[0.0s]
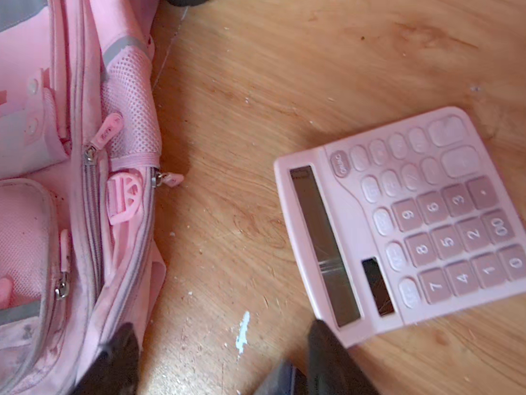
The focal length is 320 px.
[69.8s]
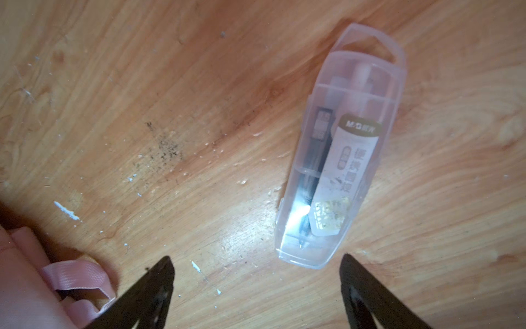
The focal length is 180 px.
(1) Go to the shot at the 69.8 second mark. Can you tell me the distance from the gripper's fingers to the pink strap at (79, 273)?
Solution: 0.219 m
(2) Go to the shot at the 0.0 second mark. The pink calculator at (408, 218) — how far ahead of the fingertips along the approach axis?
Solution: 0.113 m
